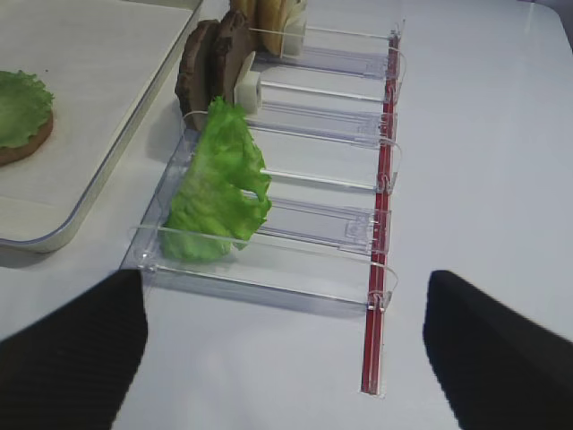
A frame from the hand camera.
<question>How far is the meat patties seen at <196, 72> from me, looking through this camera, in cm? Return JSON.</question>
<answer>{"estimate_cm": 33.3}</answer>
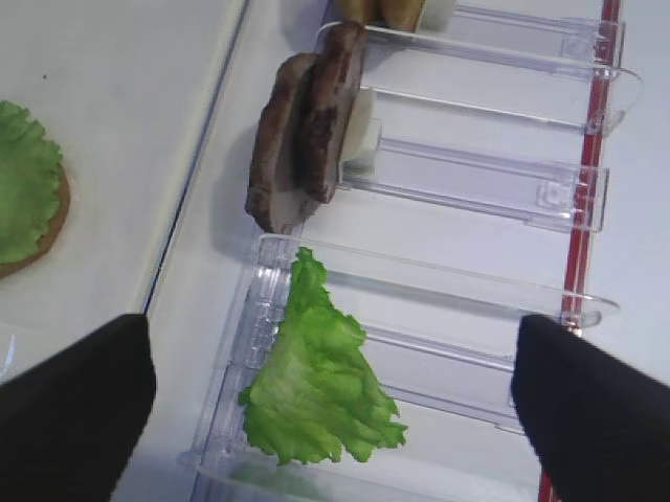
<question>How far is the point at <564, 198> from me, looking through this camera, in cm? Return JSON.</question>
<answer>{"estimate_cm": 29.9}</answer>
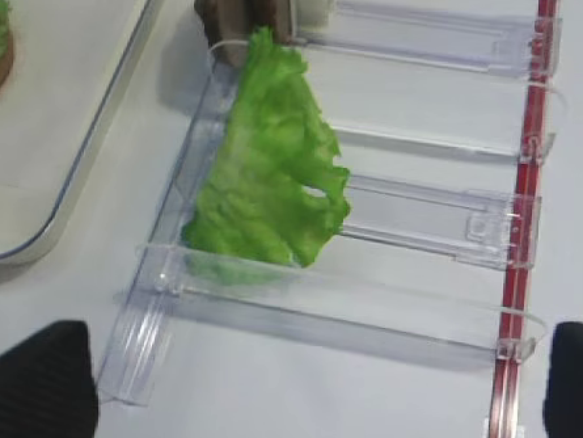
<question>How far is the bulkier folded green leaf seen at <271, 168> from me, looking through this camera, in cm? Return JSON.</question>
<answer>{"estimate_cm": 26.9}</answer>
